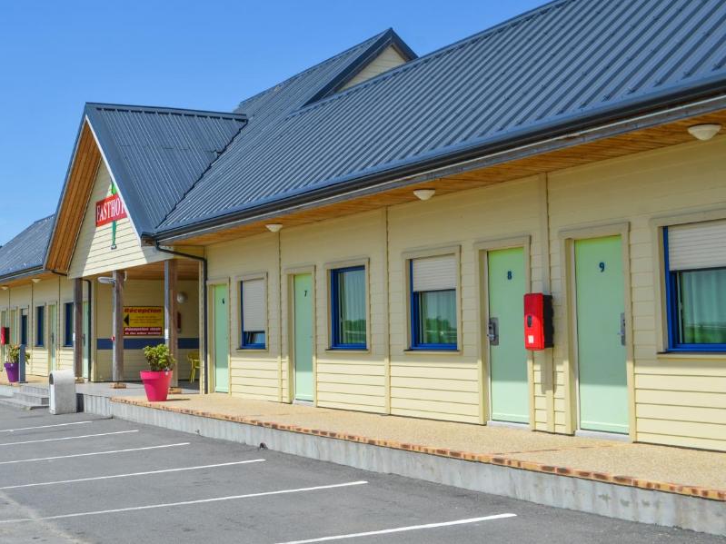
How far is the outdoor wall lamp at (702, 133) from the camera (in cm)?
932.8
